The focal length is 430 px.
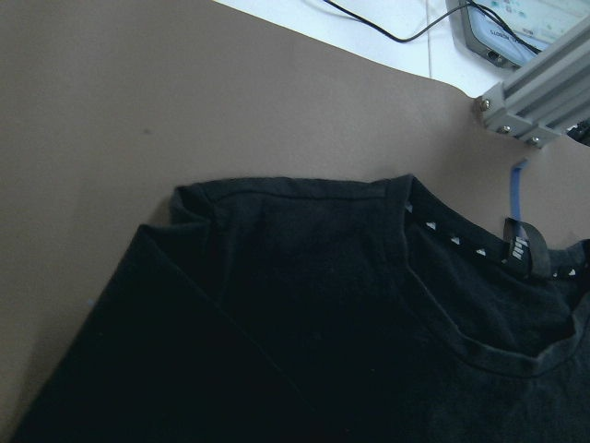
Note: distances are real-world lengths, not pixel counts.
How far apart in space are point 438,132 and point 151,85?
8.30 inches

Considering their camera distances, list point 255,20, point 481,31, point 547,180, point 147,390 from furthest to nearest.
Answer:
point 481,31
point 547,180
point 255,20
point 147,390

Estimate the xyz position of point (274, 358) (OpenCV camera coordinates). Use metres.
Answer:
(-0.011, 0.070, 0.223)

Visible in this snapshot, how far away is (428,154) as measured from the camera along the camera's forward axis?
320 mm

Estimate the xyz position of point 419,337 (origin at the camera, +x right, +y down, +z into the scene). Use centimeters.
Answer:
(7.5, 6.8, 25.9)

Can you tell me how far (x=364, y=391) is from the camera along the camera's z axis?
23.6 centimetres

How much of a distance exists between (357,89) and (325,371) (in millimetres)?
199

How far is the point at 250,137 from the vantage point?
267mm

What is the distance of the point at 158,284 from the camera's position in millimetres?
206

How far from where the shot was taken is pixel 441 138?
0.330m

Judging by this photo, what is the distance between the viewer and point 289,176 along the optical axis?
269mm

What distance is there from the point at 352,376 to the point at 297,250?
0.076 metres

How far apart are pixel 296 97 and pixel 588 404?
11.45 inches

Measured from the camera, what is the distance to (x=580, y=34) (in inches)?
10.80

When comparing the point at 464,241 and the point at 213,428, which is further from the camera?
the point at 464,241

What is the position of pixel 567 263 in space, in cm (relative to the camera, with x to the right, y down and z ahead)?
(21.0, 3.0, 32.9)

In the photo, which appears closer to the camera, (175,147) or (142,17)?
(175,147)

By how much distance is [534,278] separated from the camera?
302 millimetres

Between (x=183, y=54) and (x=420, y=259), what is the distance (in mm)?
201

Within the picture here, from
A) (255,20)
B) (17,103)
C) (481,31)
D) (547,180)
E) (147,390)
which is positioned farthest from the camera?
(481,31)

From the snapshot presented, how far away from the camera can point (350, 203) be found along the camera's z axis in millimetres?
270

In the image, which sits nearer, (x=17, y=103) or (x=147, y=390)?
(x=147, y=390)

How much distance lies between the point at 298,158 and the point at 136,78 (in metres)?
0.107
